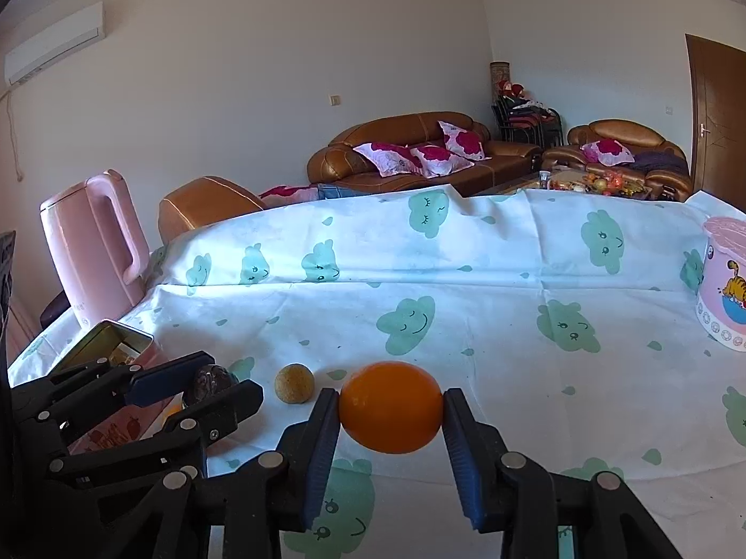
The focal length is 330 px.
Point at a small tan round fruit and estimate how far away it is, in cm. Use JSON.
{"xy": [293, 382], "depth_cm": 19.7}
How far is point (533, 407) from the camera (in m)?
0.170
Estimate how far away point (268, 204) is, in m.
1.231
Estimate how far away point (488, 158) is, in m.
2.648
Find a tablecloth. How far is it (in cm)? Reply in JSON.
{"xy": [491, 318], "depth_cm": 24.3}
